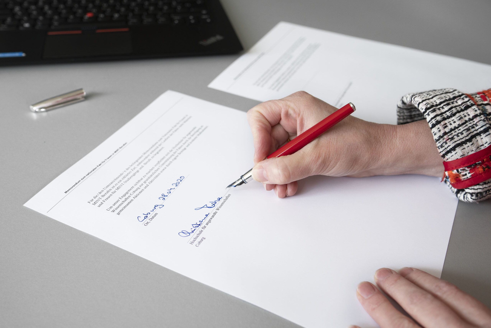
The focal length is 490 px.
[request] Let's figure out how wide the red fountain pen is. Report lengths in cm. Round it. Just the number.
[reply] 1
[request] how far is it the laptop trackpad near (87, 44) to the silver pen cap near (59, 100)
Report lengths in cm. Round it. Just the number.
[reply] 9
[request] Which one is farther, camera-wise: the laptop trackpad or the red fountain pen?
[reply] laptop trackpad
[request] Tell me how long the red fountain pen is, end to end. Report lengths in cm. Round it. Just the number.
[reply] 13
